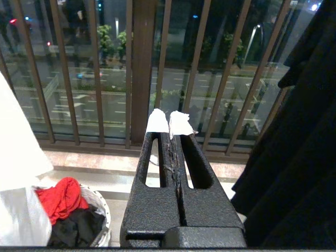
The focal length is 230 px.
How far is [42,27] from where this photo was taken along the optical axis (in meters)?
0.77

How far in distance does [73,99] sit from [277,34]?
829mm

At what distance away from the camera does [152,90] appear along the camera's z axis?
93.5 cm

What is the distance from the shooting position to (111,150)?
1065mm

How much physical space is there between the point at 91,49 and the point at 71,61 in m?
0.10

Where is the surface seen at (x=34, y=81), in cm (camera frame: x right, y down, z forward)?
(-56.6, -18.9, 91.1)

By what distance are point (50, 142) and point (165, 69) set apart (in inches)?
26.67

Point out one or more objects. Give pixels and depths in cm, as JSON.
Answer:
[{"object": "black garment", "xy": [77, 228], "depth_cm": 76.9}, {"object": "red cloth", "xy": [61, 199], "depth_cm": 81.0}, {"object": "laundry basket", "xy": [101, 208], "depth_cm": 80.5}]

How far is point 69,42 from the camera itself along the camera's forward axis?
0.81 meters

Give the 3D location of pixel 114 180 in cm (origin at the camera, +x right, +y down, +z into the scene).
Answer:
(-26.2, 26.8, 109.3)

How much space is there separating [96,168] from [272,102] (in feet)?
2.70

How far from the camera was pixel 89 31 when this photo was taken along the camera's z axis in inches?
30.90

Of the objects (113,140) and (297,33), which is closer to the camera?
(297,33)

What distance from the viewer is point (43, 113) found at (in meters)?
1.02

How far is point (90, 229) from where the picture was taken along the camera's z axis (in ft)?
2.42

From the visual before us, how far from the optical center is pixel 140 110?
3.215ft

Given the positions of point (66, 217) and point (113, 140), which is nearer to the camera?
point (66, 217)
